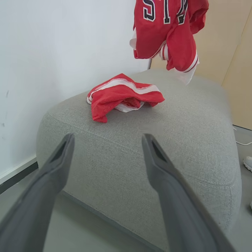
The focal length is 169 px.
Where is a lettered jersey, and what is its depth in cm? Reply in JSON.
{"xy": [165, 27], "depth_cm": 32.5}
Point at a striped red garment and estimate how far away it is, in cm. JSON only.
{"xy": [124, 96], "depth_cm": 41.7}
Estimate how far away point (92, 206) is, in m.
0.480
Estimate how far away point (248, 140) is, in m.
1.228
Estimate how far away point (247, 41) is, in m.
1.189
